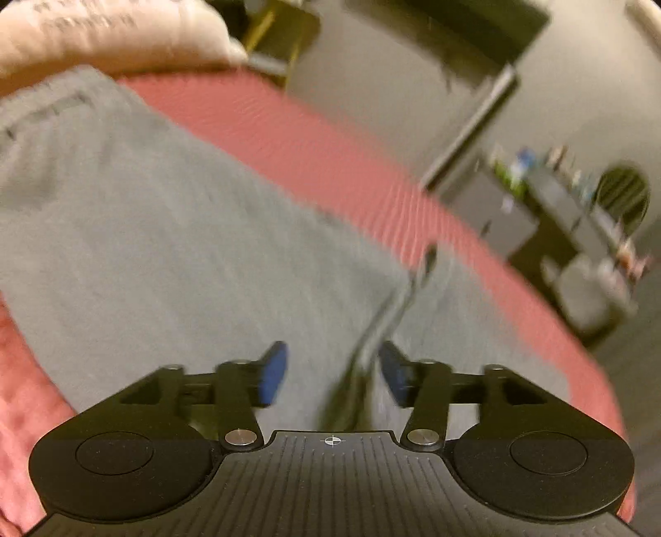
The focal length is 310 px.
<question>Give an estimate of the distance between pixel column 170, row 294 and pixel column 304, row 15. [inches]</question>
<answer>Approximately 92.2 in.</answer>
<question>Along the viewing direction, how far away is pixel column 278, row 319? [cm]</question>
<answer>19.6 cm.</answer>
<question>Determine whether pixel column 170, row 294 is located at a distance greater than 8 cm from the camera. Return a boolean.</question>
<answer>true</answer>
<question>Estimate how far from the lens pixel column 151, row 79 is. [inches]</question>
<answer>13.0 in, roughly.</answer>
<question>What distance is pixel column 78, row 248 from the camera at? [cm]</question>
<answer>Pixel column 78, row 248 sits about 14.3 cm away.</answer>
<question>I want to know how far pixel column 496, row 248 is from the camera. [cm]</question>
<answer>It's about 142.7 cm away.</answer>
